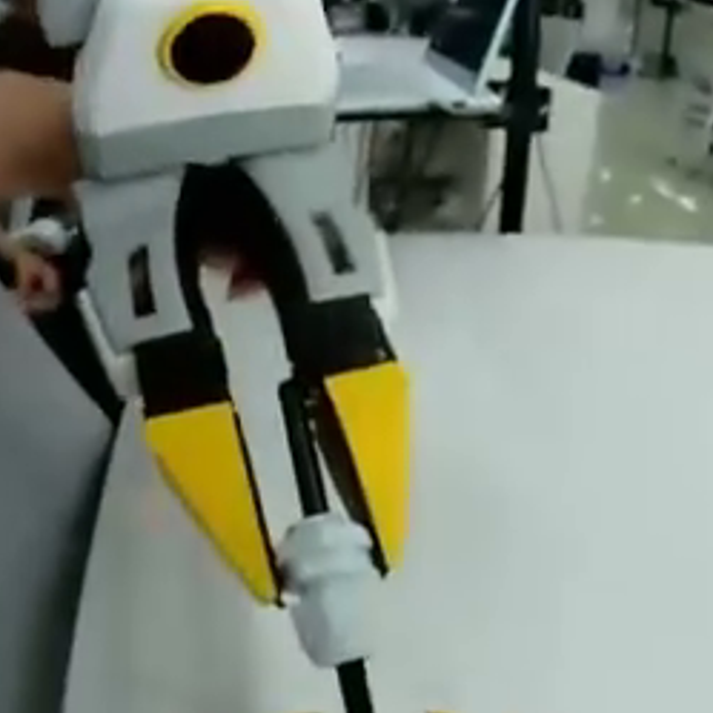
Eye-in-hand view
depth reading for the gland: 5 inches
